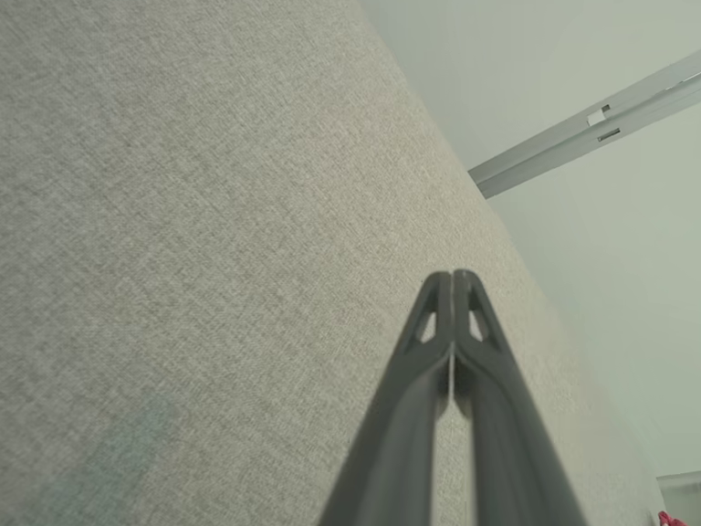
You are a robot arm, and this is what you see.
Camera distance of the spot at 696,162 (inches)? Around 23.3 in.
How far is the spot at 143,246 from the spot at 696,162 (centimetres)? Around 74.6 cm.
